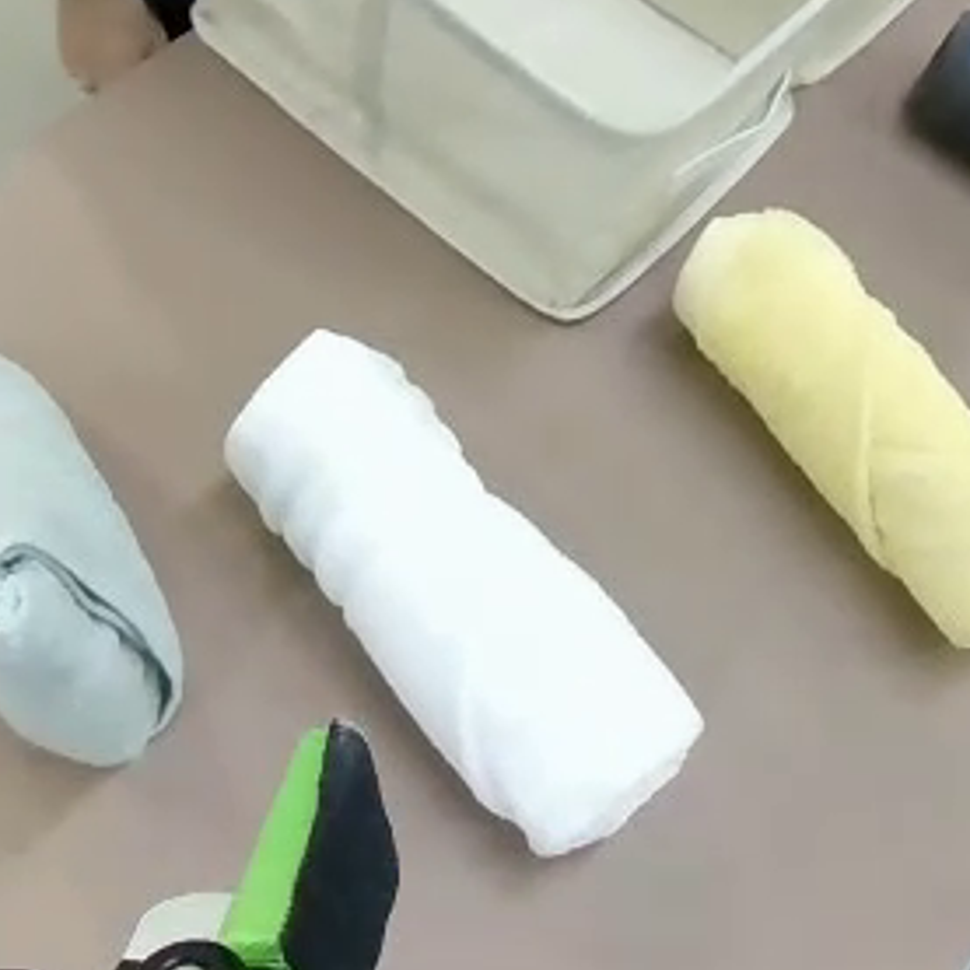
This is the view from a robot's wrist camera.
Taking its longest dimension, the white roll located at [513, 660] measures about 23 centimeters.
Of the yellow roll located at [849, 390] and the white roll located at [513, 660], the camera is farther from the yellow roll.
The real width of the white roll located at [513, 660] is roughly 8 centimeters.
